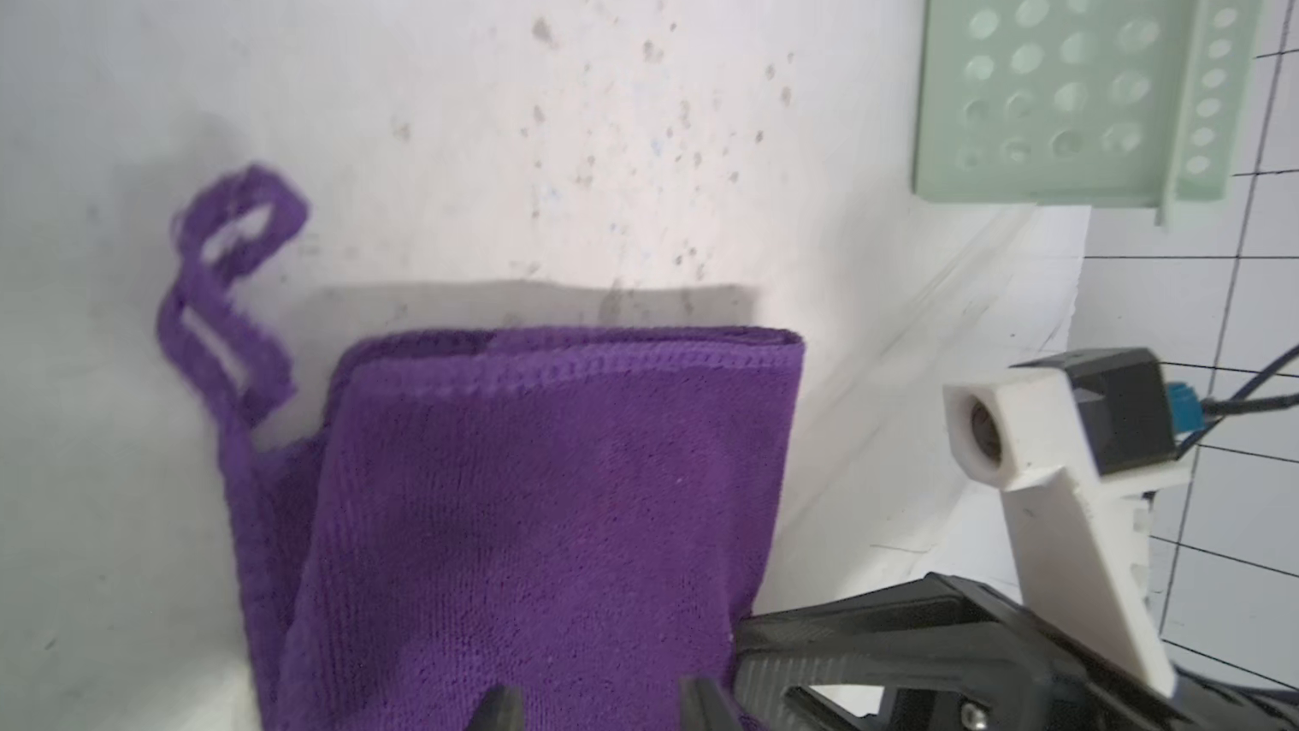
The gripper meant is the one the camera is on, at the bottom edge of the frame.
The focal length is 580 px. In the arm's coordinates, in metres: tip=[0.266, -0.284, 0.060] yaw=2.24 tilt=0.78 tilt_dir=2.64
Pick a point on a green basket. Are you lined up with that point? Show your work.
Green basket: pixel (1081, 42)
Going straight down, the gripper lands at: (468, 615)
Error right in the image ≈ 0.214 m
Error up in the image ≈ 0.134 m
Image right, in the arm's axes = (cos(yaw), sin(yaw)) = (cos(2.24), sin(2.24)) = (-0.620, 0.784)
Image up, in the arm's axes = (-sin(yaw), cos(yaw)) = (-0.784, -0.620)
Move = error right × image right + error up × image up = 0.214 × (-0.620, 0.784) + 0.134 × (-0.784, -0.620) = (-0.238, 0.085) m
Goal = tip + move = (0.266, -0.284) + (-0.238, 0.085) = (0.028, -0.199) m
Distance to move = √((-0.238)² + 0.085²) = 0.253 m
Lined up (within 0.02 m)? 0.253 ≥ 0.02, so no
